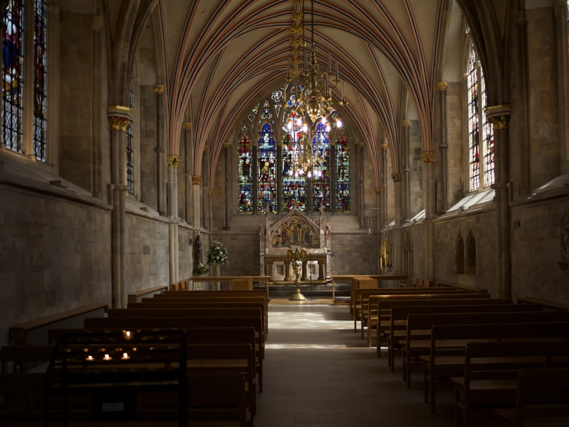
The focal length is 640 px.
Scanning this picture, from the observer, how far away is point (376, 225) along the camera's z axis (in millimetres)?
33662

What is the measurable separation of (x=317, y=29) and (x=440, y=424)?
71.8 ft

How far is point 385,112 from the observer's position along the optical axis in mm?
26610

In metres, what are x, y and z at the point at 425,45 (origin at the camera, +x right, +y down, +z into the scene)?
(4.48, -5.34, 20.32)

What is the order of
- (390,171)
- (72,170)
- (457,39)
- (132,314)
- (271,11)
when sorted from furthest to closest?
(390,171) > (271,11) > (457,39) > (72,170) > (132,314)

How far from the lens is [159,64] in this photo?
19751mm

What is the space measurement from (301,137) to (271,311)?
17.9 feet

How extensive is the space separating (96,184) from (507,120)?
29.6 ft

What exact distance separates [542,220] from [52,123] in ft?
32.2

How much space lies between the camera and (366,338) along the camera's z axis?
13204 mm

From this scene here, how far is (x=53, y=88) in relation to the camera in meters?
13.1

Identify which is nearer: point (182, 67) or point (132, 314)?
point (132, 314)

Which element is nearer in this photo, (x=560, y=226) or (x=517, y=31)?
(x=560, y=226)

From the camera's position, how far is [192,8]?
19856 mm

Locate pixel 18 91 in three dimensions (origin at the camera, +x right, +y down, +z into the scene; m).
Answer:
(-4.74, -2.18, 11.53)

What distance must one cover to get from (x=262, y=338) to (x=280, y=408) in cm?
201

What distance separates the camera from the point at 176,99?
68.7 ft

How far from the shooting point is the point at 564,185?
10932 mm

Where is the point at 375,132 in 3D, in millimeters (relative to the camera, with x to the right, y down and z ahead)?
(4521, -4011, 31793)

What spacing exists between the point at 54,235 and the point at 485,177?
12141 mm

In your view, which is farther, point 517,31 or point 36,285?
point 517,31

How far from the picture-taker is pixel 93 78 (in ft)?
44.5

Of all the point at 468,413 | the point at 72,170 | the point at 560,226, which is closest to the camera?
the point at 468,413
